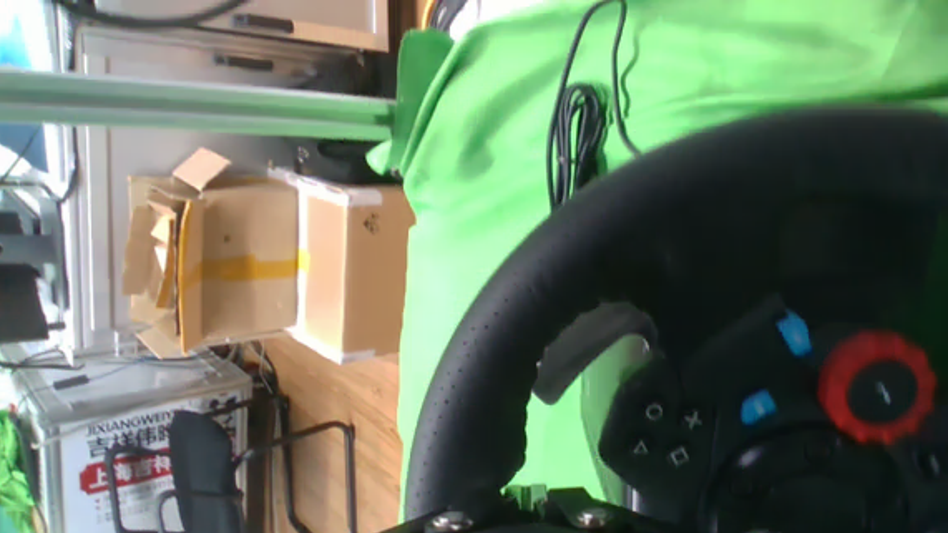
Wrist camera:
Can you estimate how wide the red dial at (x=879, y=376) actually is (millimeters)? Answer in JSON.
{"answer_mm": 38}
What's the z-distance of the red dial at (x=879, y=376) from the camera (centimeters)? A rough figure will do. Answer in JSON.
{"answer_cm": 24}
